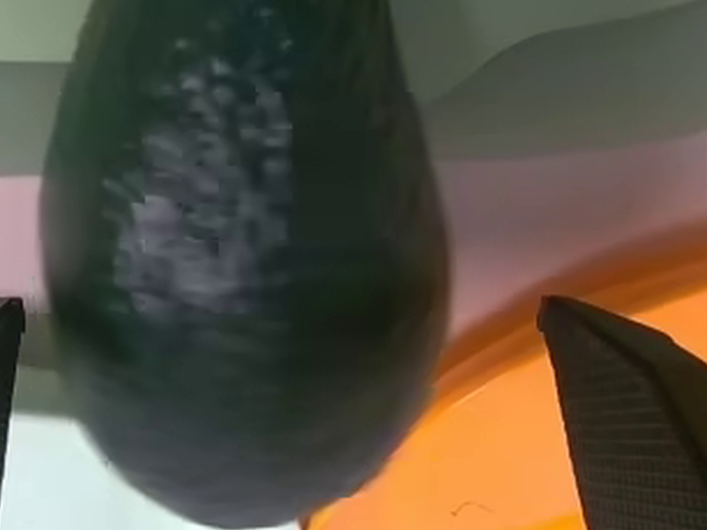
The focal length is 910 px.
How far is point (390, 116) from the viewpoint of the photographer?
112 millimetres

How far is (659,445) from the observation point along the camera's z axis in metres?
0.10

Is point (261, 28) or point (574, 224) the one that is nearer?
point (261, 28)

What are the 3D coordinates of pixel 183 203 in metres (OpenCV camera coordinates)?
(-0.020, -0.007, 0.106)

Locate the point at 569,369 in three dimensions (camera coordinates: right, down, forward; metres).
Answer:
(0.028, 0.014, 0.124)

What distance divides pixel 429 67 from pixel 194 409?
0.08 metres

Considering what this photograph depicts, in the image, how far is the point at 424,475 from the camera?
0.27m

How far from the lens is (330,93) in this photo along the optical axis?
0.11 meters

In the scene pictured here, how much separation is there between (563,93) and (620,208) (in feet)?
0.14

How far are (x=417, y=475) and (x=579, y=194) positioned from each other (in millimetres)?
107

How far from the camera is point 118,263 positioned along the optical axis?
11.2 cm

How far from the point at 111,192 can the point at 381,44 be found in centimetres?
3.7

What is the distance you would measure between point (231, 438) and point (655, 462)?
0.162ft

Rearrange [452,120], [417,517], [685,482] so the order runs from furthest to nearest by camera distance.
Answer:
[417,517]
[452,120]
[685,482]

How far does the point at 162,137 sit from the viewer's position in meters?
0.11

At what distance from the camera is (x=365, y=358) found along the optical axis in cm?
11.6

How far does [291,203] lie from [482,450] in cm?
17.8

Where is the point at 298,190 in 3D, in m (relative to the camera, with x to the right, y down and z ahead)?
(-0.007, -0.009, 0.106)

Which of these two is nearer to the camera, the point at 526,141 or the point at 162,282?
the point at 162,282

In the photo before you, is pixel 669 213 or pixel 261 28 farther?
pixel 669 213

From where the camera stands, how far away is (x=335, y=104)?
10.6 cm

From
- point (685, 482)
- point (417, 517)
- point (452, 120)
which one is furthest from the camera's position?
point (417, 517)

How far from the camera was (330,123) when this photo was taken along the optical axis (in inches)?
4.18
